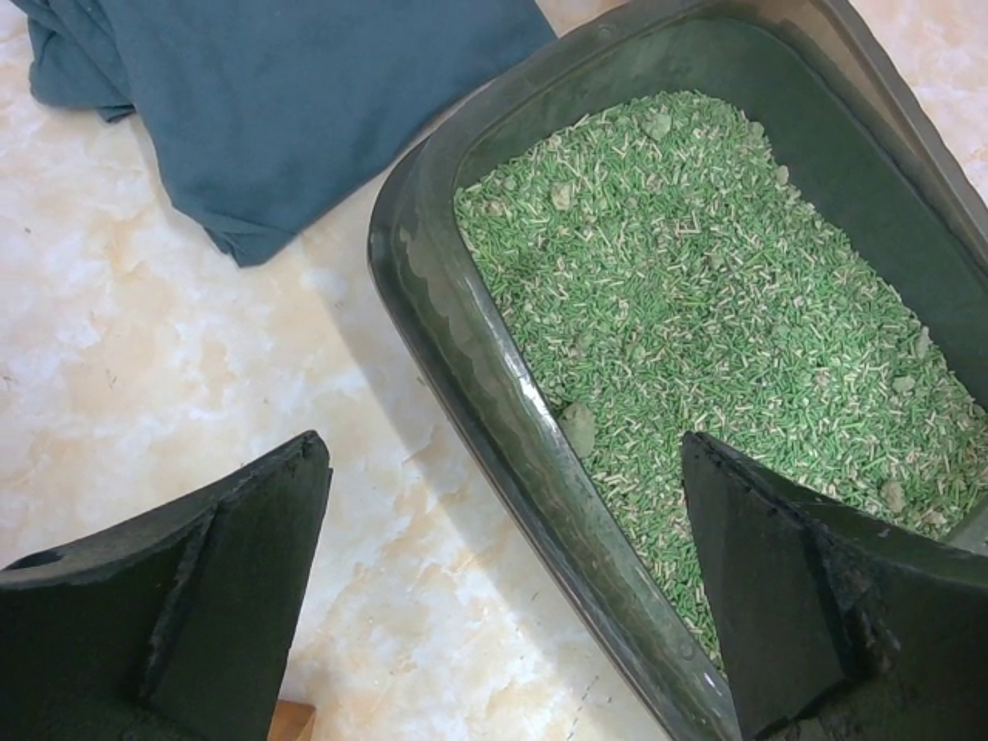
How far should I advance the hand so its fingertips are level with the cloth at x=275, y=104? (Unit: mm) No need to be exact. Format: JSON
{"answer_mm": 225}
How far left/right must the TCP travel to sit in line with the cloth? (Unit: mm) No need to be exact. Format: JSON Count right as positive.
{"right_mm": -122}
